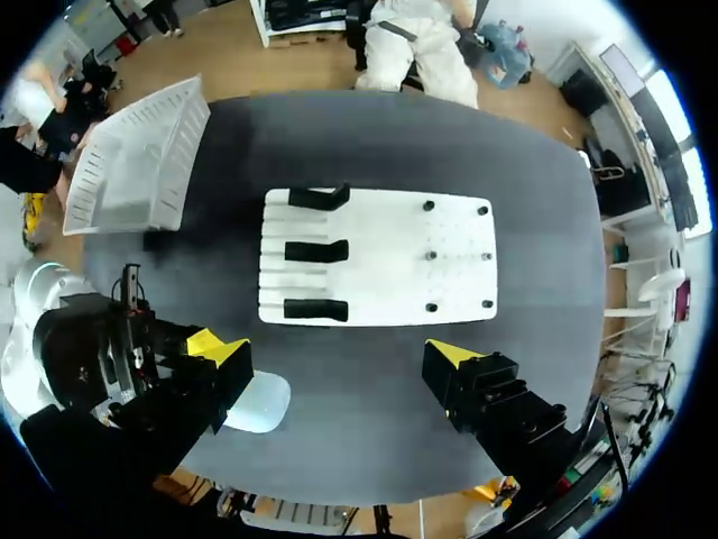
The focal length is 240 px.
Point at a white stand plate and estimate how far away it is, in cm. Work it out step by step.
Location: (389, 281)
Opposite edges: (378, 190), (378, 326)
Span in pixels = 326 - 190 = 136 px
Physical span ≈ 16.0 cm
Depth = focal length × physical span / span in pixels = 240 × 16.0 / 136 = 28.2 cm
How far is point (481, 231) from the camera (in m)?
0.27
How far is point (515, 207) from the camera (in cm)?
28.3
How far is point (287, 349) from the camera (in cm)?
26.4
